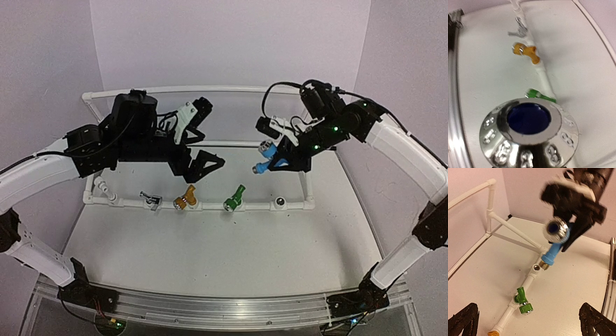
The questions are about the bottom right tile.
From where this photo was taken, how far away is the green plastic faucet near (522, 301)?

About 32.8 centimetres

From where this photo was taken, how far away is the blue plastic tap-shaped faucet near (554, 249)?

About 19.7 centimetres

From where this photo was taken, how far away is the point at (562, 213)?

About 18.4 centimetres

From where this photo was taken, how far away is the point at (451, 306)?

About 41.9 centimetres

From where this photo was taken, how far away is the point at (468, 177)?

About 46.6 centimetres

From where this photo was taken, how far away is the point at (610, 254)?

About 55.4 centimetres

